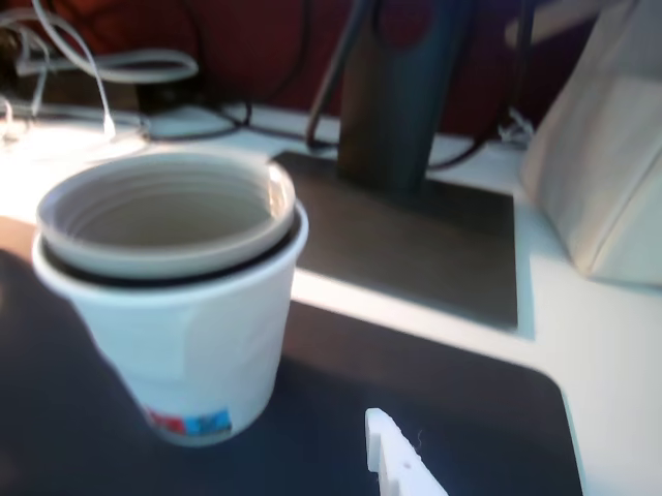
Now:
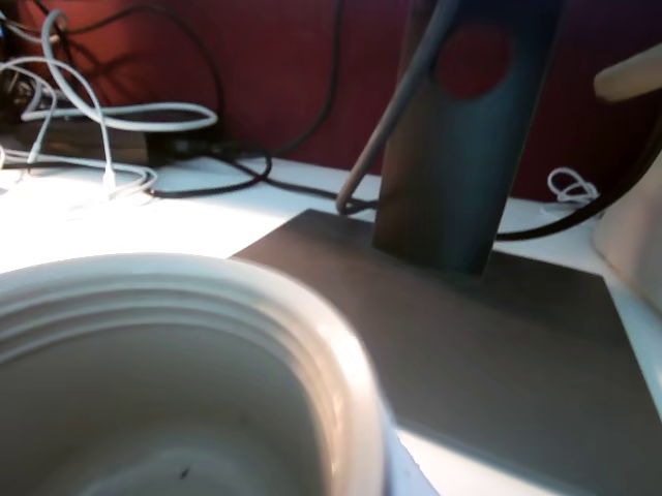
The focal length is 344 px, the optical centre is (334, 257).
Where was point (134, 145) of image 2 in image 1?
[126, 94]
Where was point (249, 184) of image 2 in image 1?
[232, 130]
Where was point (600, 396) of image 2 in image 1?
[479, 263]
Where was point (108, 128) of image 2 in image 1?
[103, 82]
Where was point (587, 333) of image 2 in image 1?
[485, 230]
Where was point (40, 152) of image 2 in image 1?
[42, 105]
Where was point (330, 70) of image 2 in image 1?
[302, 22]
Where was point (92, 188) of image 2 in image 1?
[94, 136]
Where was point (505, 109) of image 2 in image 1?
[427, 60]
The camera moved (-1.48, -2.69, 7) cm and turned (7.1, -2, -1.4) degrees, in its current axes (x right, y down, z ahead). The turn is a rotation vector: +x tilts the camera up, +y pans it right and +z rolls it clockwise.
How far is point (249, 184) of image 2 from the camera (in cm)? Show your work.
In image 1: (232, 130)
Lens distortion: small
Without the rotation = (232, 130) rotated by (-7.1, 2, 1.4) degrees = (251, 175)
Shift in y = 175 − 184 = -9 px, too small to triangulate
Depth ≈ 37.8 cm
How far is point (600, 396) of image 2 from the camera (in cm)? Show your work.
In image 1: (479, 263)
Lens distortion: too large to triangulate
Depth ≈ 14.6 cm
